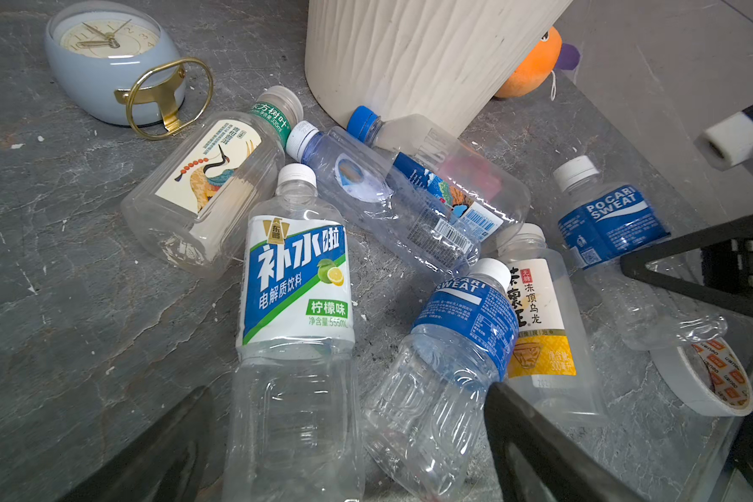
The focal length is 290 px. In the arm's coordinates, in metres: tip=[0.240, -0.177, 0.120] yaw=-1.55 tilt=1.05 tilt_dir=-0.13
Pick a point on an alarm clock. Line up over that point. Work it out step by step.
Alarm clock: pixel (104, 41)
Spot straight below the gripper: (323, 415)
Offset right in the picture ~ -0.180 m
Offset up in the picture ~ 0.230 m
Picture right, in the arm's axes = (cos(yaw), sin(yaw)) = (cos(-1.55), sin(-1.55)) = (0.021, -1.000)
Picture up, in the arm's axes = (-sin(yaw), cos(yaw)) = (1.000, 0.021)
Move = offset right * picture right + offset up * picture up = -0.180 * (0.021, -1.000) + 0.230 * (1.000, 0.021) = (0.226, 0.185) m
Goal = tip + move = (0.240, -0.177) + (0.226, 0.185) = (0.466, 0.008) m
Distance to move = sqrt(0.226**2 + 0.185**2) = 0.292 m
Already lined up (within 0.02 m)? 0.292 >= 0.02, so no
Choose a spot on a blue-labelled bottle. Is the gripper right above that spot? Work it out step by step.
Blue-labelled bottle: pixel (608, 224)
Spot straight below the gripper: (323, 415)
Offset right in the picture ~ 0.238 m
Offset up in the picture ~ 0.134 m
Picture right, in the arm's axes = (cos(yaw), sin(yaw)) = (cos(-1.55), sin(-1.55)) = (0.021, -1.000)
Picture up, in the arm's axes = (-sin(yaw), cos(yaw)) = (1.000, 0.021)
Move = offset right * picture right + offset up * picture up = 0.238 * (0.021, -1.000) + 0.134 * (1.000, 0.021) = (0.139, -0.235) m
Goal = tip + move = (0.240, -0.177) + (0.139, -0.235) = (0.379, -0.412) m
Distance to move = sqrt(0.139**2 + (-0.235)**2) = 0.273 m
Lined up (within 0.02 m)? 0.273 >= 0.02, so no
